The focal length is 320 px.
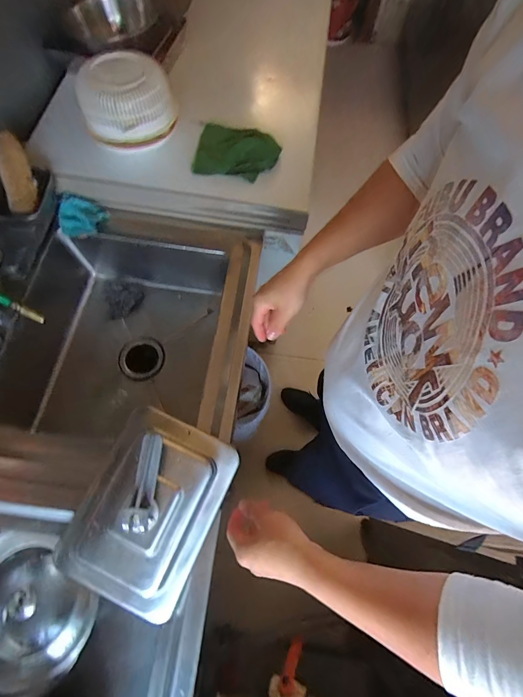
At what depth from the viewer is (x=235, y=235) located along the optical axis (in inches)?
30.91

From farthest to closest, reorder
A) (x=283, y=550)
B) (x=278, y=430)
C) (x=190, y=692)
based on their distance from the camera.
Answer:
(x=278, y=430), (x=190, y=692), (x=283, y=550)

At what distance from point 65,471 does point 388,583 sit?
20.10 inches

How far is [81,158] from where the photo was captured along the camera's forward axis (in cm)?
68.5

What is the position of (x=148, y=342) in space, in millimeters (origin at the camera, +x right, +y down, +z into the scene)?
(-300, -17, 854)

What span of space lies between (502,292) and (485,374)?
4.6 cm

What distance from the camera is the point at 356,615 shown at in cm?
30.6

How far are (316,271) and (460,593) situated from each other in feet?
1.29

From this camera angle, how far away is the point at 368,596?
31.1 cm

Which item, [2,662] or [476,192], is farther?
[2,662]

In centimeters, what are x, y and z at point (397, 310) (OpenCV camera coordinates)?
(12.8, -3.6, 30.5)

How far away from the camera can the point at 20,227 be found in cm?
65.7

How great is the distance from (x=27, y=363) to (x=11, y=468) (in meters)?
0.57

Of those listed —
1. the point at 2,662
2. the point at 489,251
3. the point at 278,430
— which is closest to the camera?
the point at 489,251

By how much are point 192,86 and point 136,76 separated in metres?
0.25

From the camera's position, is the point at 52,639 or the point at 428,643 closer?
the point at 428,643

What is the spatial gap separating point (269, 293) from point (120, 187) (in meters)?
0.48

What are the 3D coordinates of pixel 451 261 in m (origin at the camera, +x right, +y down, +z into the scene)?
(0.130, -0.060, 0.221)

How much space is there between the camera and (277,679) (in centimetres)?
71.8

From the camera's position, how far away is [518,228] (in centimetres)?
17.0

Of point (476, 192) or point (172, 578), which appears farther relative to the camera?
point (172, 578)

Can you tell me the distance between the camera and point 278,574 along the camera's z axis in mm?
353

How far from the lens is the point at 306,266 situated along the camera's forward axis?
1.529ft
